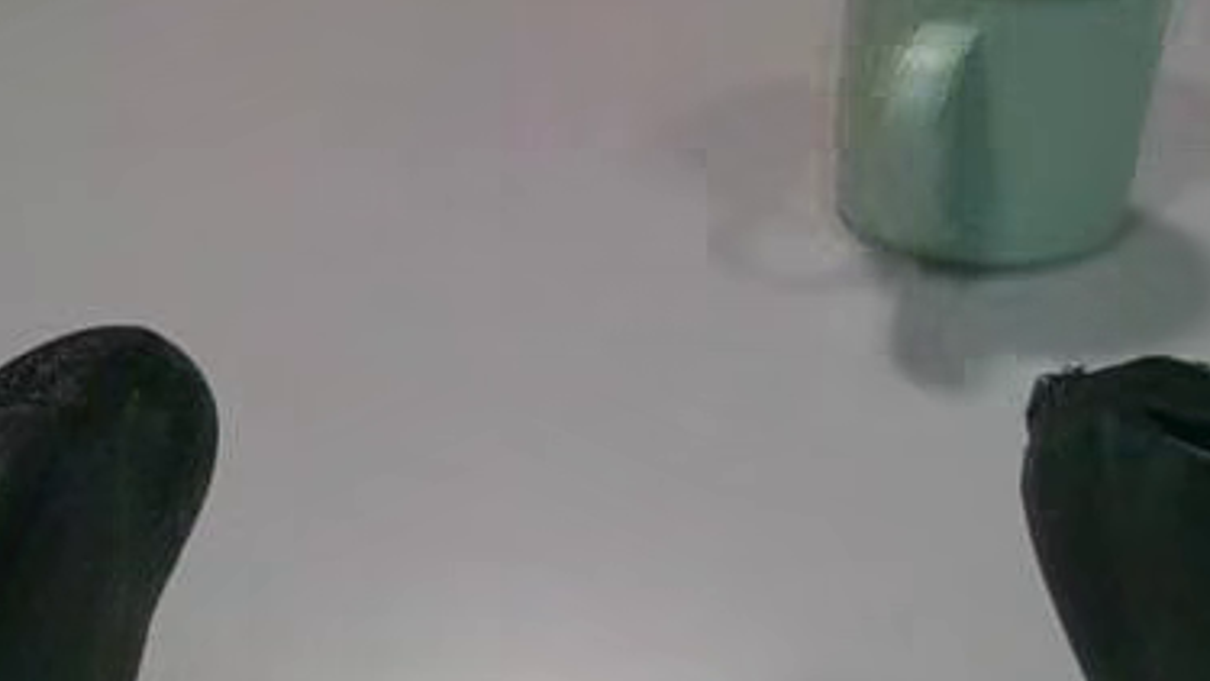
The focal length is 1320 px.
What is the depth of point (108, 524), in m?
0.08
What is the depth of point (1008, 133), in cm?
32.0
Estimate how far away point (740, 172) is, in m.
0.39
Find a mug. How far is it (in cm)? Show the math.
Pixel: (1001, 66)
Opposite edges: (841, 46), (1150, 97)
Apparent span = √((1150 - 841)² + (97 - 46)²) = 313 px
True span ≈ 7.5 cm
Depth = focal length · true span / apparent span = 1320 · 7.5 / 313 = 31.6 cm
